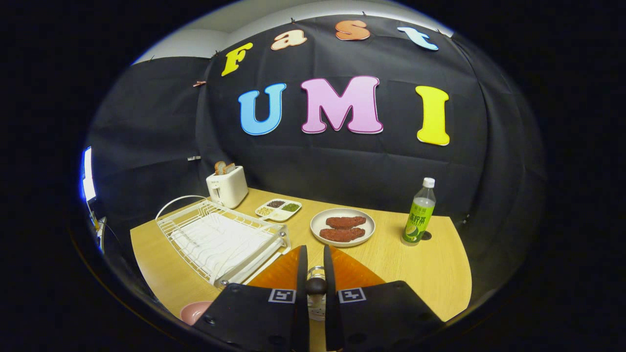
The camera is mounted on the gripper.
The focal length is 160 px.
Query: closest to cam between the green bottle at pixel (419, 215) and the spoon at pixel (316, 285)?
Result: The spoon.
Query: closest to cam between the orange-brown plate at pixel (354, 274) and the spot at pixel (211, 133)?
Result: The orange-brown plate at pixel (354, 274).
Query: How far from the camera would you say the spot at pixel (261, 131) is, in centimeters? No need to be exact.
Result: The camera is 72 centimeters from the spot at pixel (261, 131).
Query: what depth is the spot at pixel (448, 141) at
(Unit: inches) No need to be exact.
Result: Approximately 19 inches.
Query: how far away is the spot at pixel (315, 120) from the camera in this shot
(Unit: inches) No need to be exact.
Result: Close to 24 inches.
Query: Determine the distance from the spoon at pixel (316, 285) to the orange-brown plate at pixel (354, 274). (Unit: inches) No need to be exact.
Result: Looks like 1 inch.
